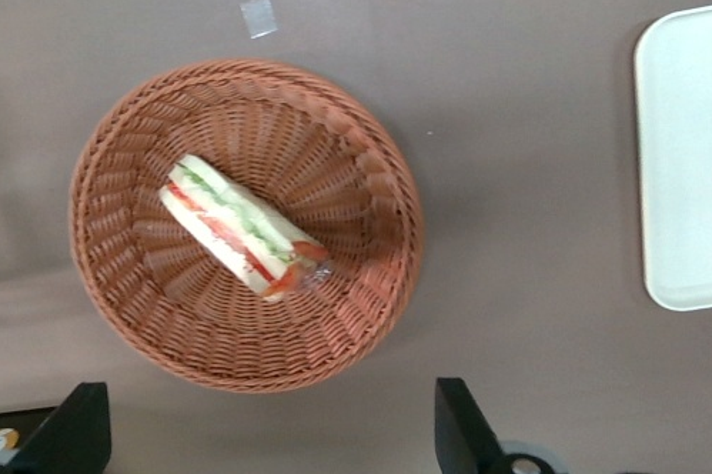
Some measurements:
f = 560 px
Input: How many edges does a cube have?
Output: A cube has 12 edges.
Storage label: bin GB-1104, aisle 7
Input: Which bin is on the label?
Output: The bin is GB-1104.
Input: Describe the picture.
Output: A wrapped sandwich sits in a round woven basket on a grey surface, with a pale tray partly in view on the right and dark gripper fingers at the bottom.
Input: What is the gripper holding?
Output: Nothing
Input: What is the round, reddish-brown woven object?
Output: It is a wicker-style basket.
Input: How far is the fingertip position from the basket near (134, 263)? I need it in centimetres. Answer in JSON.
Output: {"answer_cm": 37.1}
